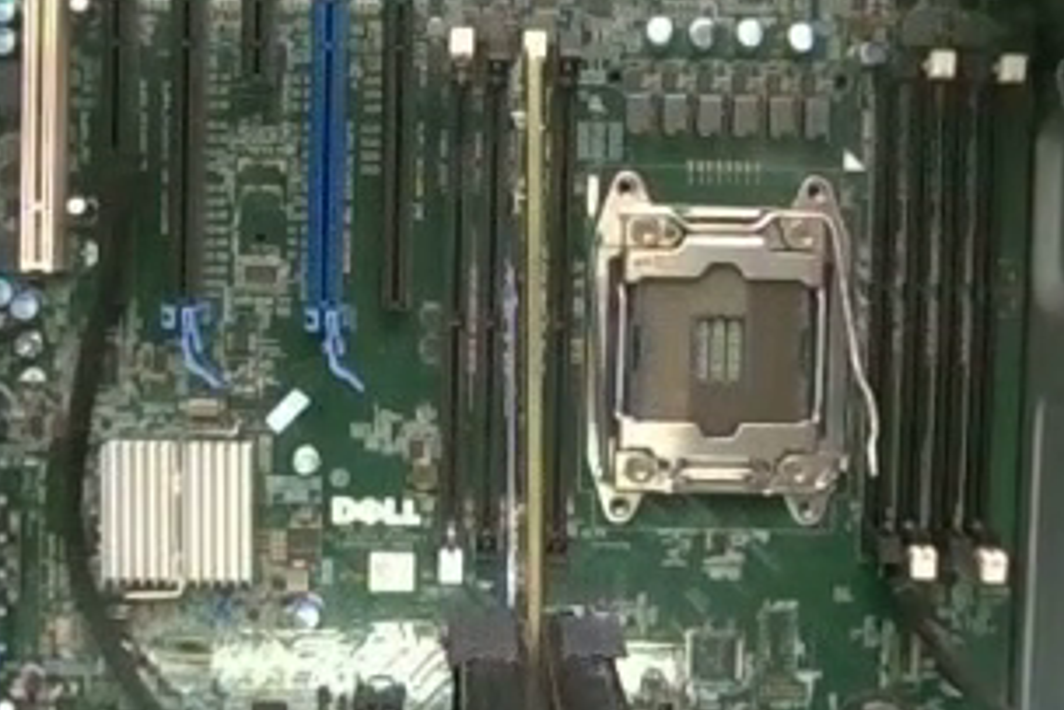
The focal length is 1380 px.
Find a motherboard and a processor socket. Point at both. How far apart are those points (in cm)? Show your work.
Motherboard: at (568, 176), depth: about 40.4 cm
Processor socket: at (715, 348), depth: about 40.4 cm
Difference across the image: about 6.6 cm
Depth difference = 40.4 - 40.4 = 0.0 cm
Straight-line distance = sqrt(difference across the image^2 + depth difference^2) = sqrt(6.6^2 + 0.0^2) = 6.6 cm
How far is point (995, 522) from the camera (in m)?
0.406
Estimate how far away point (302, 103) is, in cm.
40.4
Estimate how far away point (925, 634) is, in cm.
38.7
